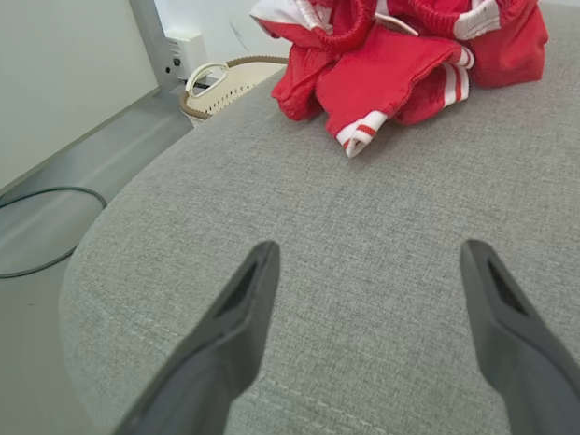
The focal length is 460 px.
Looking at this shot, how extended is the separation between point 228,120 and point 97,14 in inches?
24.47

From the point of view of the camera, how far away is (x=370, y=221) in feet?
0.712

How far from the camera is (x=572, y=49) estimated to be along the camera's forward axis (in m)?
0.301

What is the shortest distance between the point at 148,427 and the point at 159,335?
15.8 cm

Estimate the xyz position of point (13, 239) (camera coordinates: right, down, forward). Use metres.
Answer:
(-0.380, 0.032, 0.685)

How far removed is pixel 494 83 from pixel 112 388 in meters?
0.273

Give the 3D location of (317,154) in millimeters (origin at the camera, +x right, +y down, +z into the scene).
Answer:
(16, -35, 262)

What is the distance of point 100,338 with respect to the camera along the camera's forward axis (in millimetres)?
236

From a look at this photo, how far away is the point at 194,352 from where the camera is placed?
7.9cm

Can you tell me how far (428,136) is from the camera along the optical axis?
0.822 feet

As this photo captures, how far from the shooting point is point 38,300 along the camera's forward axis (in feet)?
1.905

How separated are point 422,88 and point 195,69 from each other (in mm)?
763

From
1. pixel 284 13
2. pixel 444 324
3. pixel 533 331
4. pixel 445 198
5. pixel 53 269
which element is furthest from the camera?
pixel 53 269

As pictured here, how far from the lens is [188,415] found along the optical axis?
0.069 metres

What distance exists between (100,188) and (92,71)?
0.206m

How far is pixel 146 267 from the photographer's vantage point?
0.783 feet

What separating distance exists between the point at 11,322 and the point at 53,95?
379 mm

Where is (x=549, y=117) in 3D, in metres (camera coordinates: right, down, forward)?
(0.148, -0.058, 0.243)

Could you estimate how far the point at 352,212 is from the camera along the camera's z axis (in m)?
0.224

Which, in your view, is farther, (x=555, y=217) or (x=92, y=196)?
(x=92, y=196)

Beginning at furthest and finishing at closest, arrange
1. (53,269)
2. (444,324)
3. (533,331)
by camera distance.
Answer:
1. (53,269)
2. (444,324)
3. (533,331)

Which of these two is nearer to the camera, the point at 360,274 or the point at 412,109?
the point at 360,274

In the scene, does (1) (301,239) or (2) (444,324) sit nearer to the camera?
(2) (444,324)
